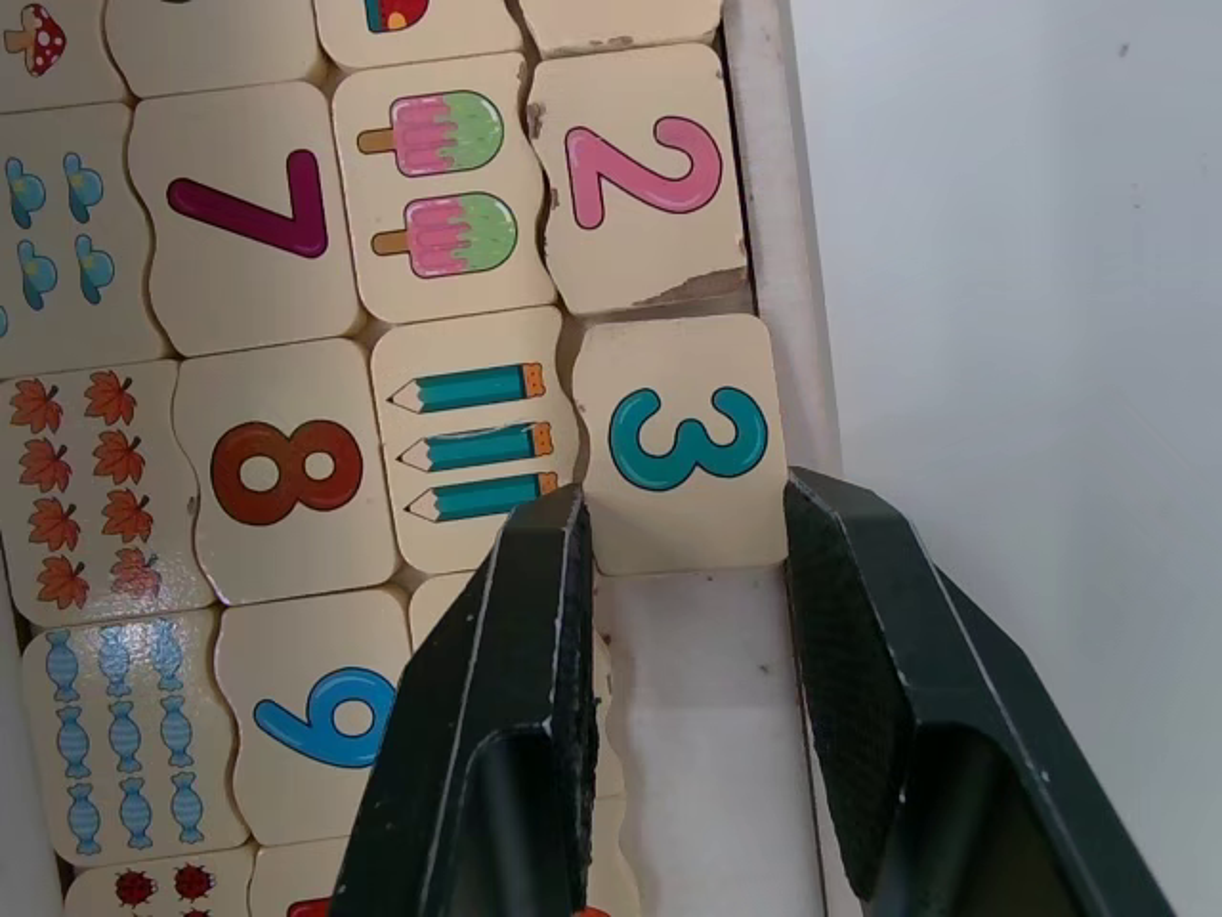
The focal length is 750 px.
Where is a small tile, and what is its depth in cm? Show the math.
Pixel: (631, 125)
Opposite edges: (619, 55), (654, 307)
Size in pixels = sqrt((654 - 619)^2 + (307 - 55)^2) = 254 px
True size: about 3.5 cm
Depth = focal length * true size / size in pixels = 750 * 3.5 / 254 = 10.3 cm
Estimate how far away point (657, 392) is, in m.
0.102
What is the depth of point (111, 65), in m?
0.103
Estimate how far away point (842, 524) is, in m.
0.079
